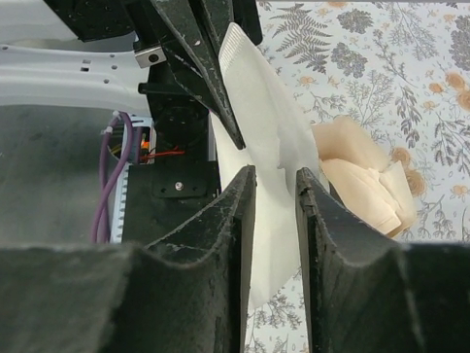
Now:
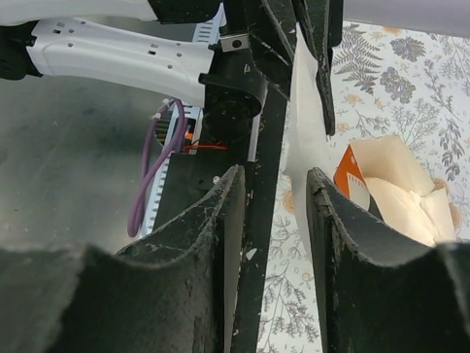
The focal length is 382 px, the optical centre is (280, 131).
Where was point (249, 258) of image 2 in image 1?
hidden
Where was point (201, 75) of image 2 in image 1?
[140, 85]
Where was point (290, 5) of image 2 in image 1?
[191, 15]
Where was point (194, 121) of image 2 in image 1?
[148, 128]
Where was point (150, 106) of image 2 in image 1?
[99, 121]
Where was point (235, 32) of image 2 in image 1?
[149, 46]
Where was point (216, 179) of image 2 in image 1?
[178, 185]
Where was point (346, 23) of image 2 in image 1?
[289, 5]
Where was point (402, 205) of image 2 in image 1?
[362, 183]
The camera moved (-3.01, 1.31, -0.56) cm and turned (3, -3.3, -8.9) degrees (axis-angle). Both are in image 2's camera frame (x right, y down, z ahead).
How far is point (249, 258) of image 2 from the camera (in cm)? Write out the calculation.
Match in image 1: hidden, so can't triangulate
Depth by eye ≈ 46.6 cm
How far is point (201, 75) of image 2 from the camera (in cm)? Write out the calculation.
Match in image 1: (140, 85)
Lens distortion: small
Corrected for the turn = (140, 85) rotated by (-3, 3.3, 8.9) degrees = (172, 87)
Shift in x = 172 − 201 = -29 px
Pixels from centre = 172 − 280 = -108 px
Depth = (focal length × move right − pixels from centre × move ahead) / shift = (382 × (-3.01) − (-108) × (-0.56)) / (-29) = (-1149.82 − 60.48) / (-29) = -1210.3 / (-29) = 41.7 cm
